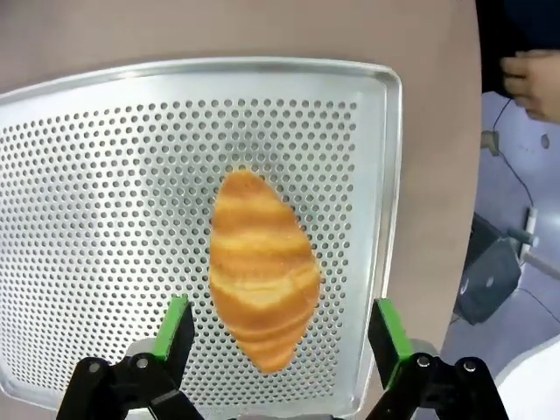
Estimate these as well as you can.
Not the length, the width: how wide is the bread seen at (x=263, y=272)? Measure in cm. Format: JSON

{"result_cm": 6.6}

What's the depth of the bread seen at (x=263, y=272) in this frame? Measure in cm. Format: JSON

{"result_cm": 17.1}

